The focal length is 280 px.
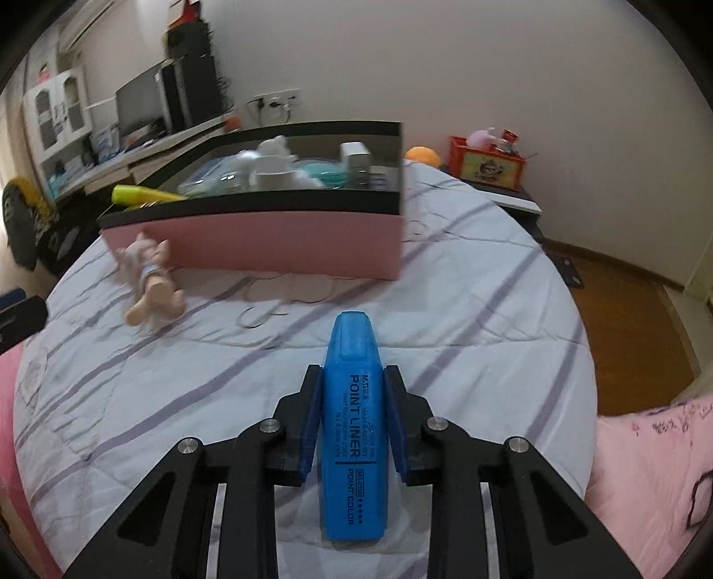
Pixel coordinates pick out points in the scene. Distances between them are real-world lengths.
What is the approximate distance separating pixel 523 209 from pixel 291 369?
1.140 meters

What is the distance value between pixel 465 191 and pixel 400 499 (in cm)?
28.2

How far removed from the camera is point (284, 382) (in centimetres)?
12.5

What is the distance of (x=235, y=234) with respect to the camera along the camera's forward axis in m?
0.161

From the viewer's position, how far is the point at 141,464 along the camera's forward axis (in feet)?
0.290

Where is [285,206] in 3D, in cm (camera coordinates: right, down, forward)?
(-3.6, -5.5, 14.4)

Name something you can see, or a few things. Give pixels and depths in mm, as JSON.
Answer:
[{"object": "blue highlighter", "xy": [352, 427], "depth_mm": 95}, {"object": "pink box", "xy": [276, 245], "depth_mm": 163}]

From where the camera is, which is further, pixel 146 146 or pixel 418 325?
pixel 146 146

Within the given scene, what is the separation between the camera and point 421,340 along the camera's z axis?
13.6 centimetres

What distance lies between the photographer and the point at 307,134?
1.007 feet

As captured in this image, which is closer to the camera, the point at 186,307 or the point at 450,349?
the point at 450,349

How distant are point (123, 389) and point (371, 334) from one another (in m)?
0.151

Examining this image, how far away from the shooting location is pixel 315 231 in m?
0.152

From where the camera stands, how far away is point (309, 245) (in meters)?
0.160

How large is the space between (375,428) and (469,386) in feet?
0.167

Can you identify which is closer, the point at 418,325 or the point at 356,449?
the point at 356,449

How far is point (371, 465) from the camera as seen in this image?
0.284 feet

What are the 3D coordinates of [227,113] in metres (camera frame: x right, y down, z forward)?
(-0.634, -0.987, 1.056)
